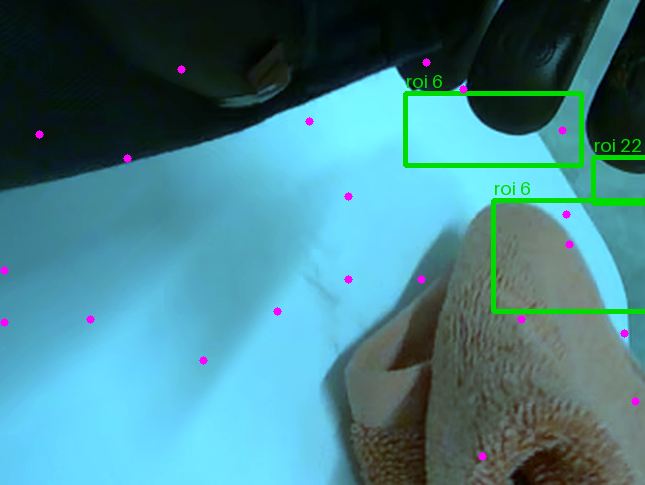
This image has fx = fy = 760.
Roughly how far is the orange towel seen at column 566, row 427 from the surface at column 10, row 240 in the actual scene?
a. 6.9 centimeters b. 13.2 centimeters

b

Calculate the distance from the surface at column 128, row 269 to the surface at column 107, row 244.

0.8 centimeters

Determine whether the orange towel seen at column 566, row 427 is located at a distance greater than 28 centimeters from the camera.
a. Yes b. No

b

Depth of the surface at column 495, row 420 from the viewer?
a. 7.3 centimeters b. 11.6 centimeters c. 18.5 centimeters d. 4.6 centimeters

c

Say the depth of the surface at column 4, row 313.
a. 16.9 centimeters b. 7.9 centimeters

a

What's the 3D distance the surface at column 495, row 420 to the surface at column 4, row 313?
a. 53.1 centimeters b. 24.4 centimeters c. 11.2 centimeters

c

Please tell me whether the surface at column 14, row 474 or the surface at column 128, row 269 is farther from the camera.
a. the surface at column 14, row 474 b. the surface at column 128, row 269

b

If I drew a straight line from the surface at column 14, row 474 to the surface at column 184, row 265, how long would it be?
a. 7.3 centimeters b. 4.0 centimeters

a

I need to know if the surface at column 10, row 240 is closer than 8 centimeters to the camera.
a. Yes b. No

b

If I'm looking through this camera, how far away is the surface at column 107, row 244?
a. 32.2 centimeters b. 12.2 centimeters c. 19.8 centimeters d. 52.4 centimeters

c

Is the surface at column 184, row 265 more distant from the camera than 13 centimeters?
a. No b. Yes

b

